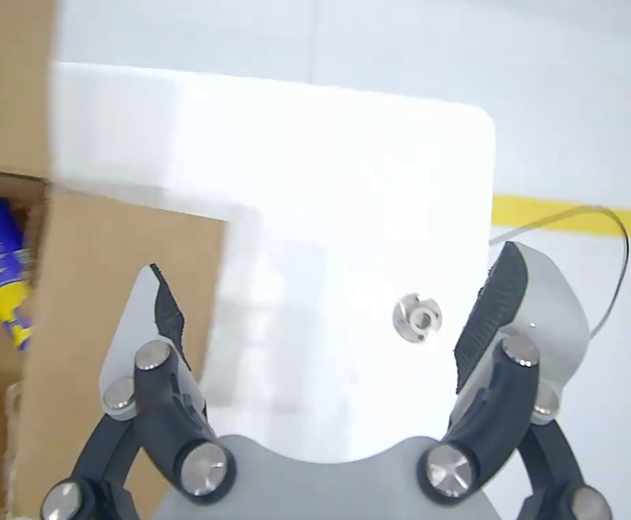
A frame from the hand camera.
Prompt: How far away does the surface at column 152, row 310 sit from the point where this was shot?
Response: I'd estimate 10.0 cm.

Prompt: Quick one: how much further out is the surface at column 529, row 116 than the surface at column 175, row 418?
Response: 86.6 cm, approximately.

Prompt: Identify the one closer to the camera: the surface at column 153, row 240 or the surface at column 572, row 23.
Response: Looks like the surface at column 153, row 240.

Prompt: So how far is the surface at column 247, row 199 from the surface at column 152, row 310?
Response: 29.6 cm or so.

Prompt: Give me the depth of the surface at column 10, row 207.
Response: Somewhere near 35.6 cm.

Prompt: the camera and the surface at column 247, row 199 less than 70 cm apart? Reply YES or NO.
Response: YES

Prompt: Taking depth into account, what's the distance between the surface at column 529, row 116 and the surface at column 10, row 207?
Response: About 121.8 cm, straight-line.

